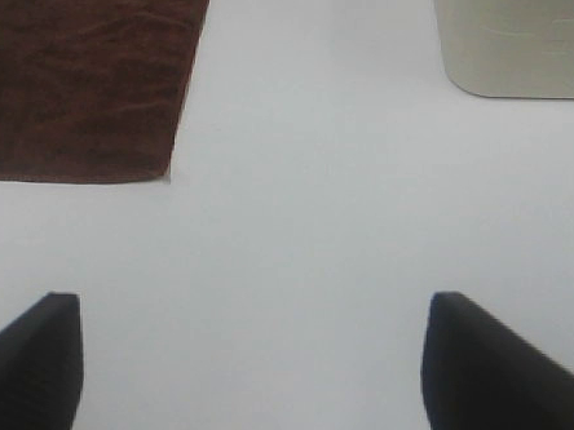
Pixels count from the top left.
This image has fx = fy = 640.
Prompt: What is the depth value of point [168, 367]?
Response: 35.4 cm

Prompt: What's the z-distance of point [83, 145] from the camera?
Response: 44.2 cm

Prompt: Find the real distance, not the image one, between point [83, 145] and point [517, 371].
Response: 39.7 cm

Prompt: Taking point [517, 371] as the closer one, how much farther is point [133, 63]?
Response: 39.6 cm

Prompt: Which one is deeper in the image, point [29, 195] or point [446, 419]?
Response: point [29, 195]

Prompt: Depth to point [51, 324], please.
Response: 10.1 cm

